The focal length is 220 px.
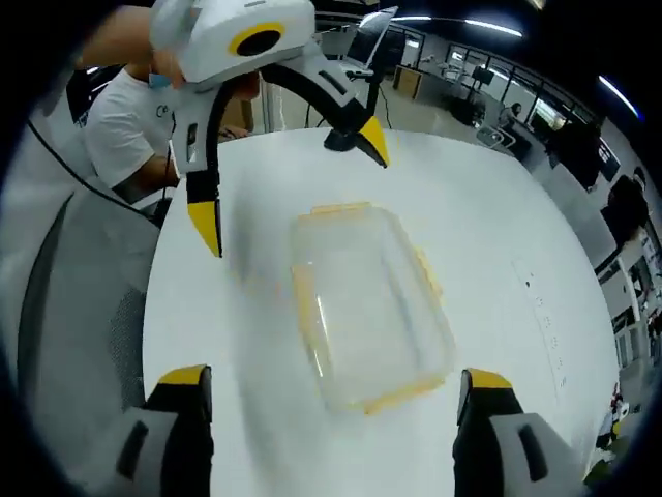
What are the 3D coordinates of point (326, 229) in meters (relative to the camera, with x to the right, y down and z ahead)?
(-0.008, -0.046, 0.293)

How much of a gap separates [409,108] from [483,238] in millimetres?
3963

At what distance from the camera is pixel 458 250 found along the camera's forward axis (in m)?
0.296

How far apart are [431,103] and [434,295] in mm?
5322

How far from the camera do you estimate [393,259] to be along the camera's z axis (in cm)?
27.6

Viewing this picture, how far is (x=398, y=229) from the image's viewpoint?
306 millimetres

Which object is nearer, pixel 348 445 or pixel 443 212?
pixel 348 445

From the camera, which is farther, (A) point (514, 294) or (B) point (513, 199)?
(B) point (513, 199)

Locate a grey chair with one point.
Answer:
(72, 301)

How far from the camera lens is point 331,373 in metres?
0.197

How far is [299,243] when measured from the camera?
10.94 inches

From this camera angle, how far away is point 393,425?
0.554ft

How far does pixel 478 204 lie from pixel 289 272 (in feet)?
1.311

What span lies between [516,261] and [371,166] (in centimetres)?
33.8

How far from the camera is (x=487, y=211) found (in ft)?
1.189

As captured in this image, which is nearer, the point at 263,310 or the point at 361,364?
the point at 361,364

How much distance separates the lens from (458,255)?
0.952 feet

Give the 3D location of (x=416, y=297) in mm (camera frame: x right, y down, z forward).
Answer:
(101, 42, 249)
